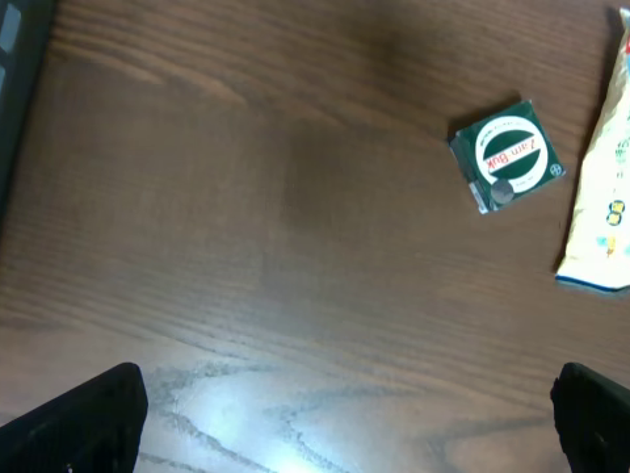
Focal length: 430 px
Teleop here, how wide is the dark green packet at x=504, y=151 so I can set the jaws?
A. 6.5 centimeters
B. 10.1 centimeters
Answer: A
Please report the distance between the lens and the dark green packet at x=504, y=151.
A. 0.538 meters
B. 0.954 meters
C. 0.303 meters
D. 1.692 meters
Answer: C
